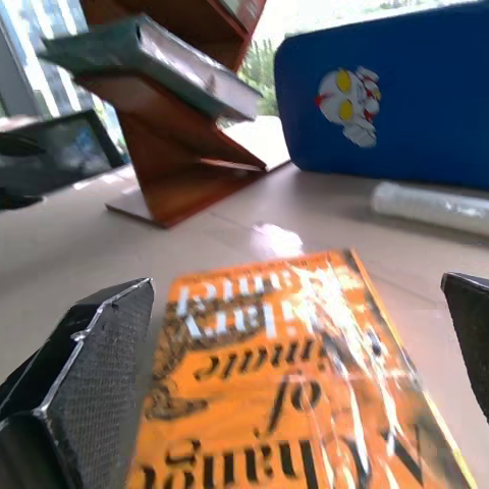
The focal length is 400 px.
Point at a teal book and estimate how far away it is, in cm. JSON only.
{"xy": [143, 57], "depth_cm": 37.0}
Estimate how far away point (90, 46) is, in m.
0.391
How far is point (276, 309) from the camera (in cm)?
26.9
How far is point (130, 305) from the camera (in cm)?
8.8
